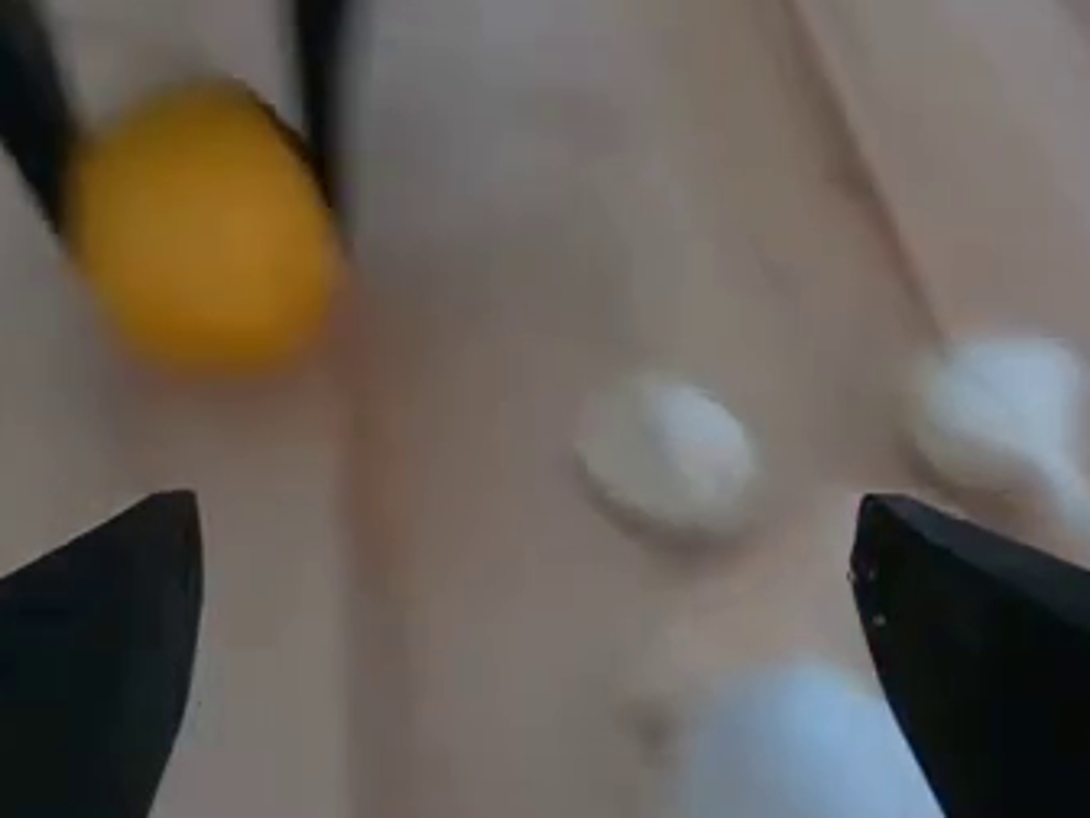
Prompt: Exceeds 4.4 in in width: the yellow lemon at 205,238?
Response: no

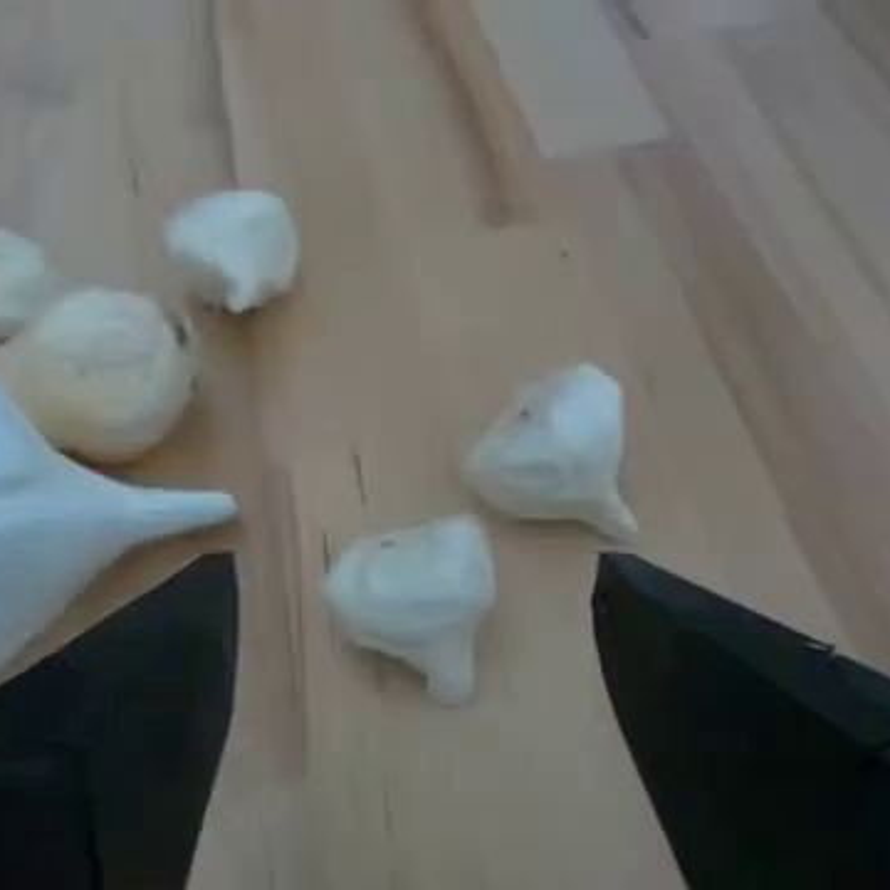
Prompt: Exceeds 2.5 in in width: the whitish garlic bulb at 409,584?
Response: no

